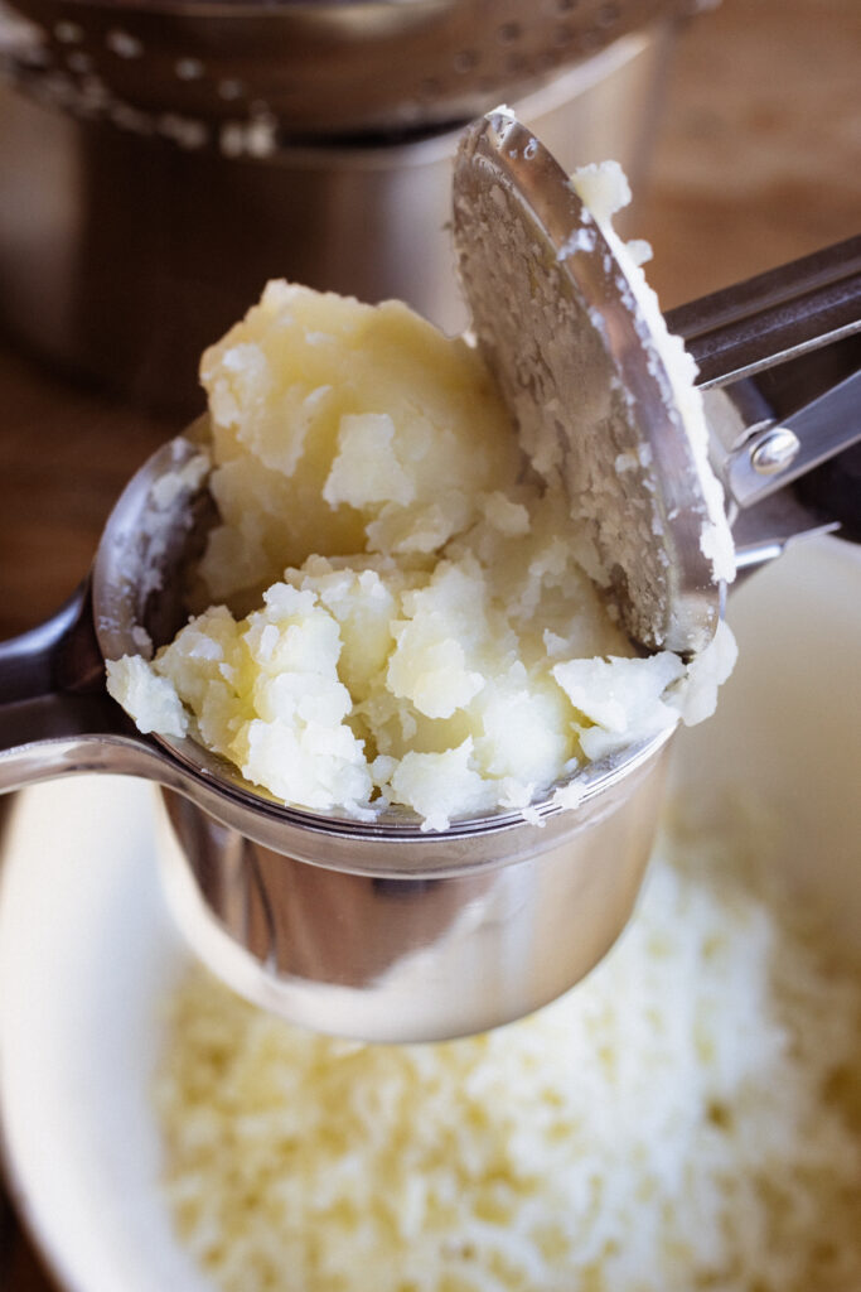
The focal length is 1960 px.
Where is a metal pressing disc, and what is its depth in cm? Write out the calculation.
Pixel: (585, 381)
Edges: (480, 121), (690, 652)
Size in pixels = √((690 - 480)² + (652 - 121)²) = 571 px
Real size ≈ 7.6 cm
Distance = focal length · real size / size in pixels = 1960 · 7.6 / 571 = 26.1 cm
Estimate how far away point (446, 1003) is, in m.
0.326
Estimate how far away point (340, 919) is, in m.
0.308
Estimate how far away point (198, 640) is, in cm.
27.6
